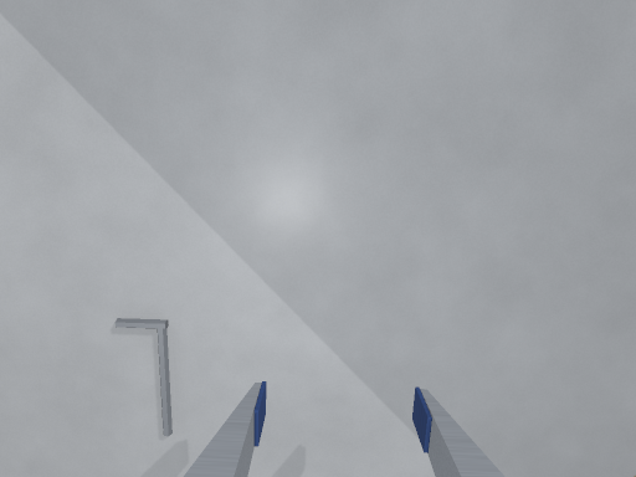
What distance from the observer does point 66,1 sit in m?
0.150

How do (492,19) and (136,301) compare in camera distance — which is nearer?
(492,19)

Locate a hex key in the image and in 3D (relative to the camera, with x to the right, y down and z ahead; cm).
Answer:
[163,363], at (-7.7, 6.2, 17.9)

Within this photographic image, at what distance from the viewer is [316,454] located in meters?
0.195

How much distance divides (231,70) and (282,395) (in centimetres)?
15.9

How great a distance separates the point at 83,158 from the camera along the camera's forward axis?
0.535 ft

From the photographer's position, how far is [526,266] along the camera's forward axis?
0.571 ft

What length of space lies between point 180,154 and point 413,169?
10.5cm

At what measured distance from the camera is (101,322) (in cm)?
17.9

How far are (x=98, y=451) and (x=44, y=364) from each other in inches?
2.20

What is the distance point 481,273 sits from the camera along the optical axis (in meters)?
0.175

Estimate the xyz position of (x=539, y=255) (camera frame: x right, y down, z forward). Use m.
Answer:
(0.106, 0.008, 0.173)

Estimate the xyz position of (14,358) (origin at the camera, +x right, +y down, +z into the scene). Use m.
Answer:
(-0.154, 0.061, 0.183)

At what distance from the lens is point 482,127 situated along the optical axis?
161 millimetres

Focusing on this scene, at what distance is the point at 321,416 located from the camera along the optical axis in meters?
0.190

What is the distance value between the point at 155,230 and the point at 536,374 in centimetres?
20.3
